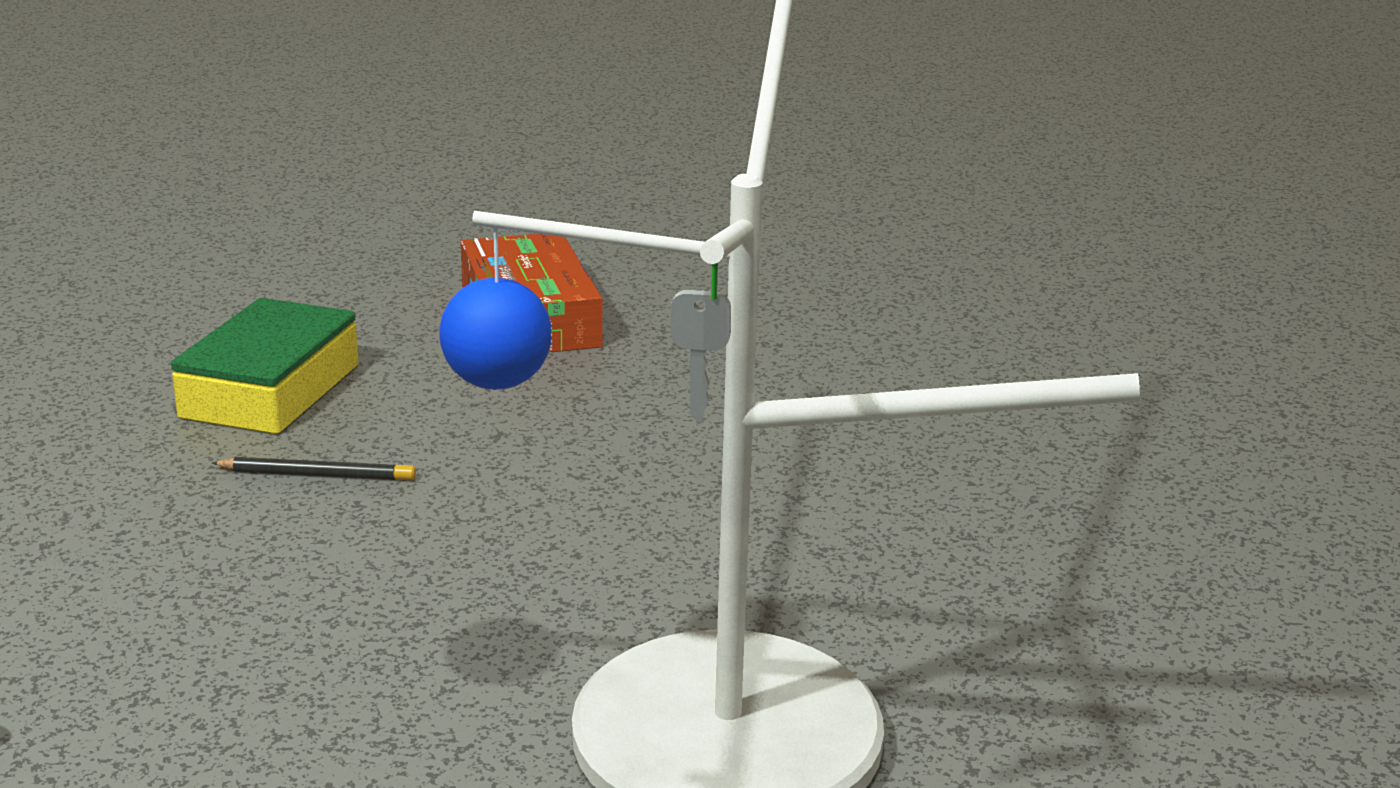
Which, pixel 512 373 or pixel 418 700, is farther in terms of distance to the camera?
pixel 418 700

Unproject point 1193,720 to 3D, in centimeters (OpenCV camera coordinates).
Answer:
(21.3, 14.1, 75.2)

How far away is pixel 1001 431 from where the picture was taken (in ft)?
3.27

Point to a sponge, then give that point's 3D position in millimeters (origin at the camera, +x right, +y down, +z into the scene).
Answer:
[265,365], at (-242, -16, 972)

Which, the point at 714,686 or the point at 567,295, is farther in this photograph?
the point at 567,295

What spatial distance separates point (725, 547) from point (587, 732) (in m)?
0.10

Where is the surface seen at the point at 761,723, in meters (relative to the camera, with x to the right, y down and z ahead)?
(0.025, 0.136, 0.720)

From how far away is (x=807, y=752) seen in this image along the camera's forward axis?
70.4 cm

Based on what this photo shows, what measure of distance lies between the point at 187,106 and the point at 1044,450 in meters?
0.90

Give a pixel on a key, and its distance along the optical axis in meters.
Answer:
(699, 337), 0.561 meters

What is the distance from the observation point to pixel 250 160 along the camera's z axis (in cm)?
140.6

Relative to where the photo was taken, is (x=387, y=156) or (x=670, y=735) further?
(x=387, y=156)

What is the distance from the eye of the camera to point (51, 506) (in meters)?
0.90

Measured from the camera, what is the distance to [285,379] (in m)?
0.97

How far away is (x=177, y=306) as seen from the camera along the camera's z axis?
1.14m

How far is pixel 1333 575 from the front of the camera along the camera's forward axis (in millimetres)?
863

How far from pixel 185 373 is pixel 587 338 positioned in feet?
0.80

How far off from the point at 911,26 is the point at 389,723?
1.29 m

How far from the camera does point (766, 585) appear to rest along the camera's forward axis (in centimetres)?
84.3
